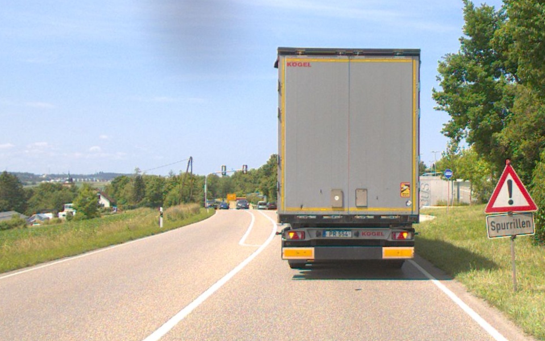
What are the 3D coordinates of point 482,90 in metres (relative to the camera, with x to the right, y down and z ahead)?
(10.14, -3.70, 43.73)

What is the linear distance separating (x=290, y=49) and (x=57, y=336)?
7.33 metres

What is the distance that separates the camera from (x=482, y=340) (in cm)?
942

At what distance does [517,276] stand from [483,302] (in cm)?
276

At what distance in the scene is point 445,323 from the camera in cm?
1060

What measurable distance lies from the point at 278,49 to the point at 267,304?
518cm

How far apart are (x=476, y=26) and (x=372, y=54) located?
29.5 metres

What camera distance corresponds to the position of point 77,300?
13906 millimetres

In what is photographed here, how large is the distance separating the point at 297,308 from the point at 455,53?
34358 millimetres

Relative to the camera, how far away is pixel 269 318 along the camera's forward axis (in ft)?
36.8

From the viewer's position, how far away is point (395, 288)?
47.8 feet

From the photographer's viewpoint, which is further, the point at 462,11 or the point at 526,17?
the point at 462,11

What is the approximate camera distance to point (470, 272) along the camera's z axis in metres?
16.1

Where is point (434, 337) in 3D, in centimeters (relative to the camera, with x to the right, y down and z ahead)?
(172, 169, 962)

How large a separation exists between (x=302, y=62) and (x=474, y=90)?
29.4m

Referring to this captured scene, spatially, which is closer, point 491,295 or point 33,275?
point 491,295

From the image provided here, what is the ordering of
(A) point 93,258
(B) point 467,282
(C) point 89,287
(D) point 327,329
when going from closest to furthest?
(D) point 327,329 → (B) point 467,282 → (C) point 89,287 → (A) point 93,258

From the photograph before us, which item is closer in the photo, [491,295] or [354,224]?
[491,295]

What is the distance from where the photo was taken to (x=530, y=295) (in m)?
12.5

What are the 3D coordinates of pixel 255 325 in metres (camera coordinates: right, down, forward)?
(-0.20, 1.70, 10.60)

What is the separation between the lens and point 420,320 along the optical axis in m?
10.9

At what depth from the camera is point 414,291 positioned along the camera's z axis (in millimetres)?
14193

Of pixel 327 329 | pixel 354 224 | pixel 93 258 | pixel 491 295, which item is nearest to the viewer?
pixel 327 329
